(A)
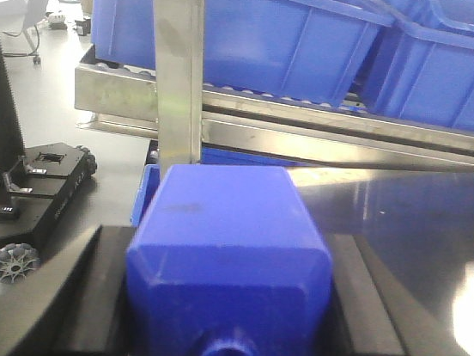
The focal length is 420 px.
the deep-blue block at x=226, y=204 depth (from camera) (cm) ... 10.3
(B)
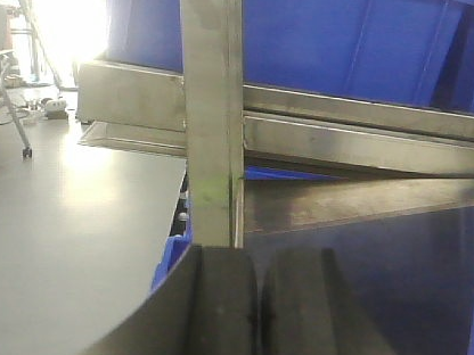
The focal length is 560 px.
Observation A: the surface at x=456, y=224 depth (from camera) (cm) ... 58.4
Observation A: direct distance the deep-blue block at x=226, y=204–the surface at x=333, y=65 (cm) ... 66.6
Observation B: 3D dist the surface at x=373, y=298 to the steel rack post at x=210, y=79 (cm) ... 29.6
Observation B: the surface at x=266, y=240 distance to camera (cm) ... 48.8
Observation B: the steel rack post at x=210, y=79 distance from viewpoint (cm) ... 59.4
